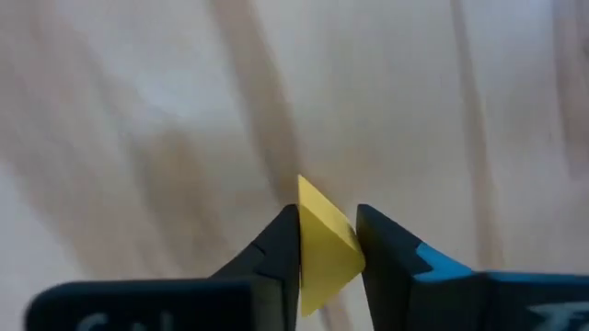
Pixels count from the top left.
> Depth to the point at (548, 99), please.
4.7 in
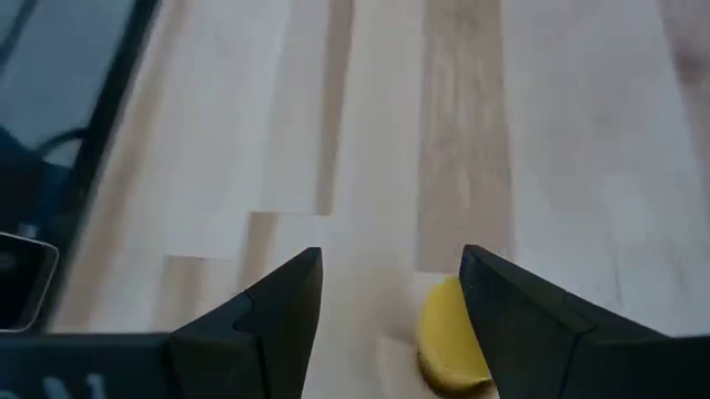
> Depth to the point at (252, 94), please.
8.1 in
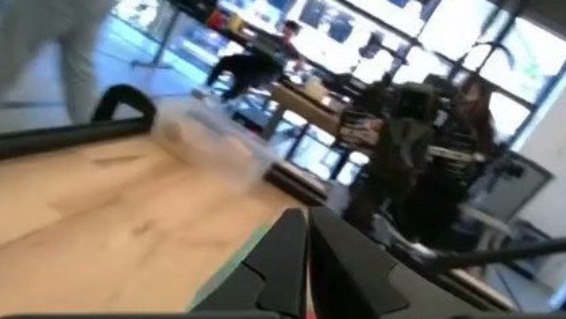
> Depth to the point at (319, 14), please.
179.1 in
